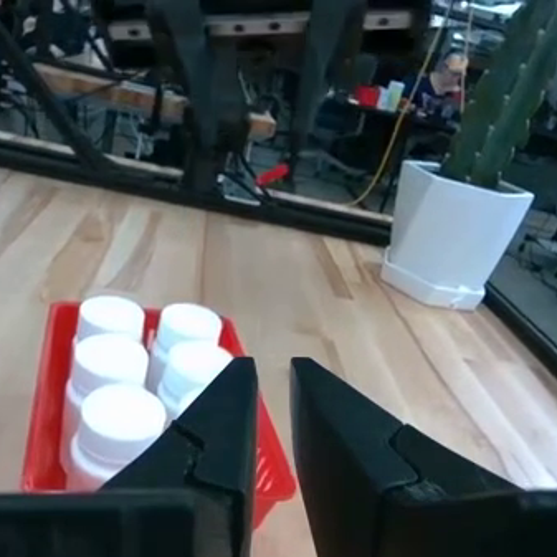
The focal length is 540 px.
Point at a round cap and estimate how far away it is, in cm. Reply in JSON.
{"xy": [109, 362], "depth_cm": 26.0}
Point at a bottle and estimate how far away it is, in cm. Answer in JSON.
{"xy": [124, 415], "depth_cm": 22.8}
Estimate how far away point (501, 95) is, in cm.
54.4
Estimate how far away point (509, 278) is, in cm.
344.7
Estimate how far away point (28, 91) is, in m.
0.683
